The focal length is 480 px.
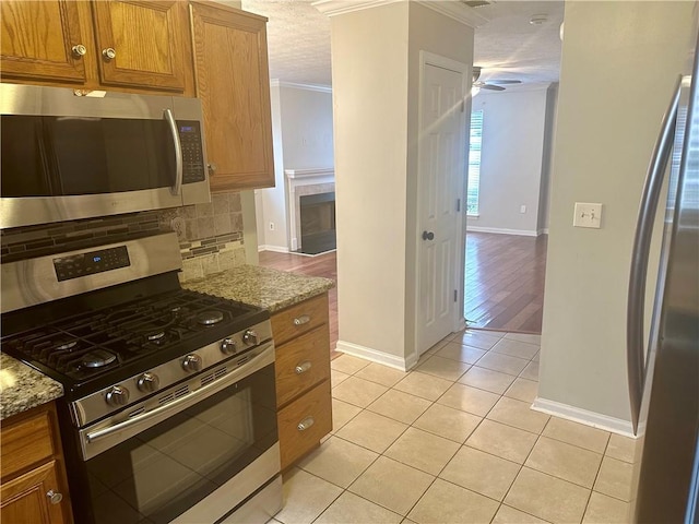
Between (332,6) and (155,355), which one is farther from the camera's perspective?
(332,6)

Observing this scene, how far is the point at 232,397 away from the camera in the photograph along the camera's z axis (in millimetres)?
1719

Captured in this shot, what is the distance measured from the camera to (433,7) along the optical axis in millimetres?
2975

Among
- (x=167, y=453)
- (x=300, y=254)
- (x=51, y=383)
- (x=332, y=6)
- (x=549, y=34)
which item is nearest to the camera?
(x=51, y=383)

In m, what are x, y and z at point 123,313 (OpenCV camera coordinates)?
(-0.83, 0.19, 1.76)

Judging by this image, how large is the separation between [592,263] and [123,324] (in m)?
2.17

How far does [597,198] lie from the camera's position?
236 cm

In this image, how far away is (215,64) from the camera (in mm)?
1912

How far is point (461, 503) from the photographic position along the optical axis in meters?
2.04

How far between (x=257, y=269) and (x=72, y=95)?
1.17 m

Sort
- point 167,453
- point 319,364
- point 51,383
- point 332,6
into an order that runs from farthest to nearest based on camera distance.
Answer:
point 332,6
point 319,364
point 167,453
point 51,383

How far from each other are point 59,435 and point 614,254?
7.89 feet

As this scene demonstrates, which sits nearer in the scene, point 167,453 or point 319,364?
point 167,453

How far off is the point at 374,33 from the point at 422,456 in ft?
8.04

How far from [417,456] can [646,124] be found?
188 cm

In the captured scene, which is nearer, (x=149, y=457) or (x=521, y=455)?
(x=149, y=457)

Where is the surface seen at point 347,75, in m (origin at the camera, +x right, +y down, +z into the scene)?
(-0.01, -1.21, 3.13)

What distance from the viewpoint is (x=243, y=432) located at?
1.80 meters

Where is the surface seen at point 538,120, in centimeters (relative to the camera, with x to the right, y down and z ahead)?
(291, -217, 739)

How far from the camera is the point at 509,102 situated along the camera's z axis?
7.64 m

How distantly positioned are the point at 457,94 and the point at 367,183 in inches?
37.4

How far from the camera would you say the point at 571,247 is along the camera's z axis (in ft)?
8.14

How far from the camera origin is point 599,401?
2561 mm
